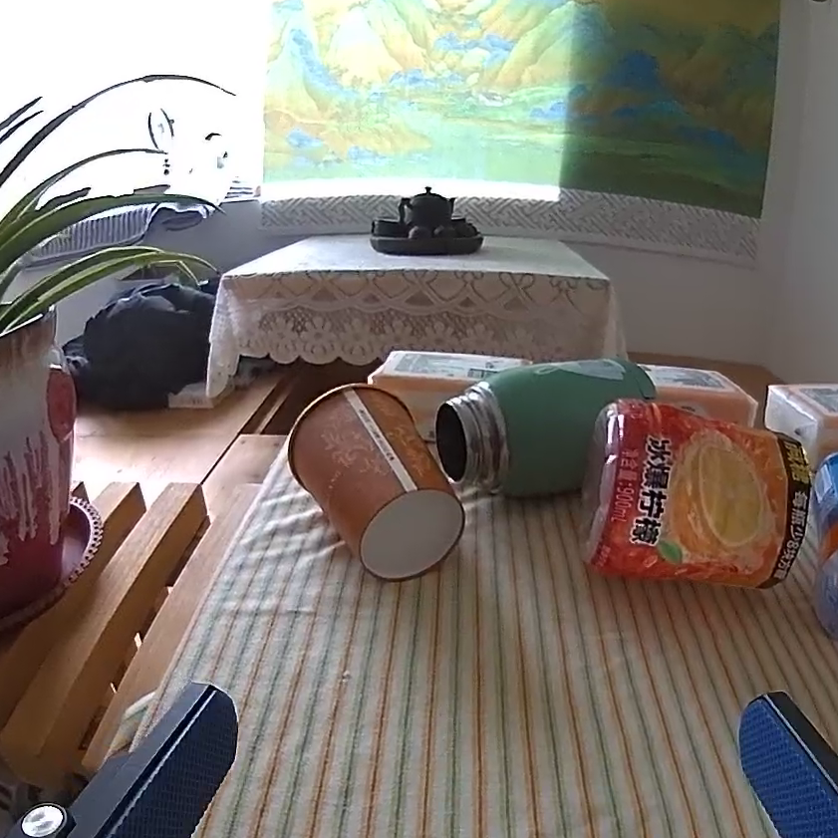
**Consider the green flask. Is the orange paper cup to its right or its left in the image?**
left

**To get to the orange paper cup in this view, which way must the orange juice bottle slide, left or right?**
left

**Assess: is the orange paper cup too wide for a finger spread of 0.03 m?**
yes

